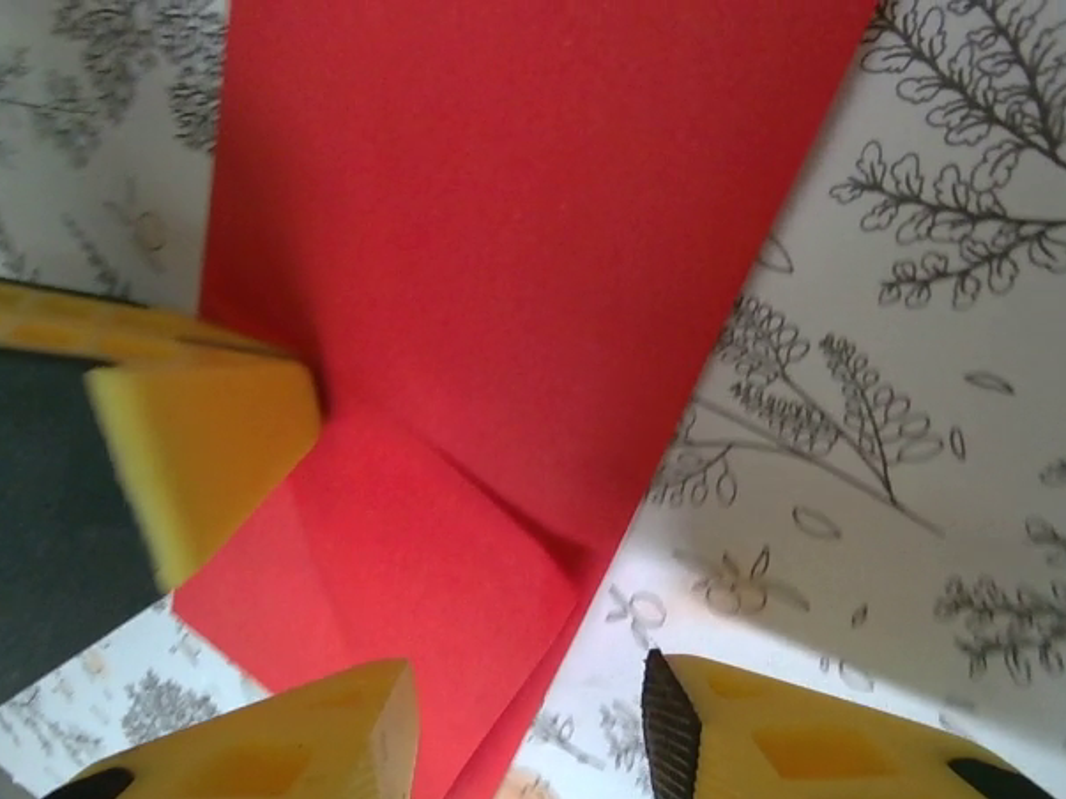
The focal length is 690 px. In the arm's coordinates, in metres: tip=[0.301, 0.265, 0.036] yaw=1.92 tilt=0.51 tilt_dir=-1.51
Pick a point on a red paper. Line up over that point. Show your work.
Red paper: at (499, 211)
Spot straight below the gripper: (601, 601)
Error right in the picture ≈ -0.016 m
Error up in the picture ≈ 0.061 m
Picture right, in the arm's axes = (cos(yaw), sin(yaw)) = (cos(1.92), sin(1.92)) = (-0.342, 0.940)
Picture up, in the arm's axes = (-sin(yaw), cos(yaw)) = (-0.940, -0.342)
Move = error right · picture right + error up · picture up = -0.016 · (-0.342, 0.940) + 0.061 · (-0.940, -0.342) = (-0.052, -0.036) m
New position = tip + move = (0.301, 0.265) + (-0.052, -0.036) = (0.249, 0.229) m
Length of the move = √((-0.052)² + (-0.036)²) = 0.063 m
Lined up already (within 0.02 m)? 0.063 ≥ 0.02, so no
